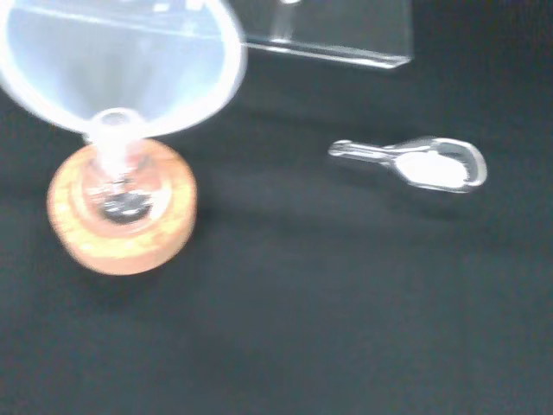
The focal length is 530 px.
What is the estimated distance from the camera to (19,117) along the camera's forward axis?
13.68 inches

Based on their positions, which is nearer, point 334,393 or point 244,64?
point 334,393

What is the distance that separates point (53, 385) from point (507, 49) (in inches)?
16.39

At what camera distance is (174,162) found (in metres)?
0.30

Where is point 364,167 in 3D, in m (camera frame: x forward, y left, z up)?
(0.372, -0.060, 0.029)

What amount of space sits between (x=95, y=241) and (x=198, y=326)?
0.08 meters

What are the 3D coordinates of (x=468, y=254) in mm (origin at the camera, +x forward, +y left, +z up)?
(356, -127, -31)

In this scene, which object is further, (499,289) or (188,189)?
(499,289)

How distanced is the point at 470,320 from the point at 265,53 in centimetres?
24.0

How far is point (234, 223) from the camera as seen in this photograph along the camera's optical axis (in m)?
0.34

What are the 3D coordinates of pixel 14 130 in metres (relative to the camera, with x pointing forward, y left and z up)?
(0.343, 0.170, 0.050)

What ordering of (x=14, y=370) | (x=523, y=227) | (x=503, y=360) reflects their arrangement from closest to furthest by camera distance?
(x=14, y=370) < (x=503, y=360) < (x=523, y=227)

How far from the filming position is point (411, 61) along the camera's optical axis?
0.42 m

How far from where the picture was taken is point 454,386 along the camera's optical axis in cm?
31.6

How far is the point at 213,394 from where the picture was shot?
11.54 inches

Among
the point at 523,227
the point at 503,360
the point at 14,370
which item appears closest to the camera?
the point at 14,370

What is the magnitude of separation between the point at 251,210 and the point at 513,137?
0.21 metres

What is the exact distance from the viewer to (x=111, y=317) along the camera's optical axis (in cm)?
30.3

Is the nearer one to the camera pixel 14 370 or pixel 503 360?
pixel 14 370

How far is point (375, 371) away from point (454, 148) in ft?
0.53

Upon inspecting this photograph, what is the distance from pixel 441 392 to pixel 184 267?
17.0 cm

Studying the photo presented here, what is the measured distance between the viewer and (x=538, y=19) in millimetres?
466

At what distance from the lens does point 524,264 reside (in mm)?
359
